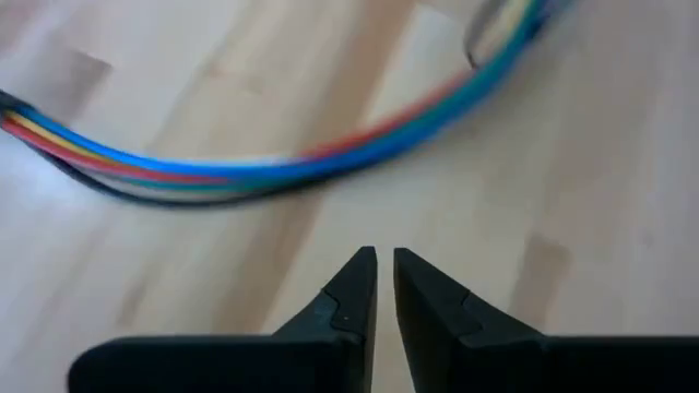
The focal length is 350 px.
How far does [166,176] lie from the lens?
17.2 centimetres

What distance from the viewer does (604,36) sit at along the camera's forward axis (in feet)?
0.667

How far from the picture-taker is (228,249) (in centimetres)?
16.8

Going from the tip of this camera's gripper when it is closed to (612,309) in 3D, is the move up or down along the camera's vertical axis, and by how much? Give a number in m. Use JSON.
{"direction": "down", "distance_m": 0.033}

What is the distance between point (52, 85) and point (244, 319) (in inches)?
6.53

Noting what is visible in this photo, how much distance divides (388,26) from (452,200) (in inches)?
4.20

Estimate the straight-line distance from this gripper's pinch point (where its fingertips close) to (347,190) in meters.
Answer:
0.073

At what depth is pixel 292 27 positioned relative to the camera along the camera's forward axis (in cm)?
20.2

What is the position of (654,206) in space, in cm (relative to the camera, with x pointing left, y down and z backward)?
(-15.5, 0.4, -17.9)

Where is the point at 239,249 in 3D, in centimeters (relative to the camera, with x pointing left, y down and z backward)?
(5.4, 2.4, -16.8)

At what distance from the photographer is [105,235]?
169 millimetres

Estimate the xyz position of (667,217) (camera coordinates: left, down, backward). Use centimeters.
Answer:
(-16.0, 0.9, -17.8)

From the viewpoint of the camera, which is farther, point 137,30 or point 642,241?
point 137,30

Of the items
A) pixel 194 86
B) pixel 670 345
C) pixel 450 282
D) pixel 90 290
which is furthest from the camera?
pixel 194 86

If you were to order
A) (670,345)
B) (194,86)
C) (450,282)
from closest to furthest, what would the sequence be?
(670,345), (450,282), (194,86)

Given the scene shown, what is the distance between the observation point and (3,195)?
174mm

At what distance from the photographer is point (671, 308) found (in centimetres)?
16.6

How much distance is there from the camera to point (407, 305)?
0.084m

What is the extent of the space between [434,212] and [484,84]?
7.3cm

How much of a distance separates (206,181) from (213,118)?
0.037 meters

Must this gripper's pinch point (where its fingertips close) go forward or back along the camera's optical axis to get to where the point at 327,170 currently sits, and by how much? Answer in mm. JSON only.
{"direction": "forward", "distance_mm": 67}

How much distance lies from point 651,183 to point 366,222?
15.1 centimetres

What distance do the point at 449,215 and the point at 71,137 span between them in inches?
7.72

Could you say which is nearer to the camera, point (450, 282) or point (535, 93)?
point (450, 282)

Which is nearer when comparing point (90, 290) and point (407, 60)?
point (90, 290)

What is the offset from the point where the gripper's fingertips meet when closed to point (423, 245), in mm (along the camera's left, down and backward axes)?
(-24, 3, -62)

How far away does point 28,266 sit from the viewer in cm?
16.5
